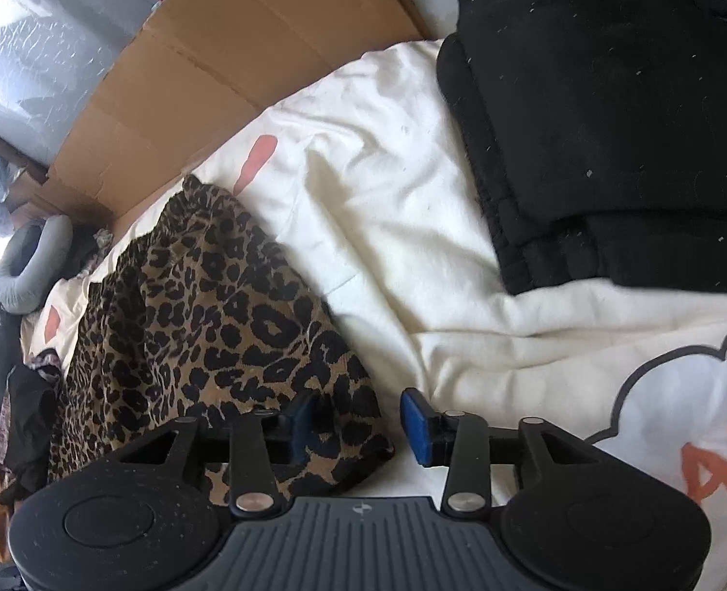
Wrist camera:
Work out how far the spot at pixel 487,308 is from the camera's viewpoint. Roughly is fine. Reply in plain English. -> About 0.16 m.
In this picture, how far from the camera is the spot at pixel 109,237? Roughly is fine. Reply in plain English. -> That's 0.65 m.
Checking: how far is the spot at pixel 162,132 from the spot at pixel 487,308? Roughly is fine. Reply in plain English. -> About 0.53 m, straight-line.
Need depth of the spot at pixel 655,214 from the camera. Roughly is fine. Reply in plain English. -> It's about 0.11 m away.
How much distance separates the camera from the spot at pixel 462,305? Roughly is fine. Reply in plain English. -> Depth: 0.17 m.
camera to the spot at pixel 491,132 distance pls
Roughly is fine. Reply in plain English. -> Roughly 0.18 m.
So which is further, the spot at pixel 474,561 or the spot at pixel 162,132? Reply in plain English. -> The spot at pixel 162,132 sits farther back.
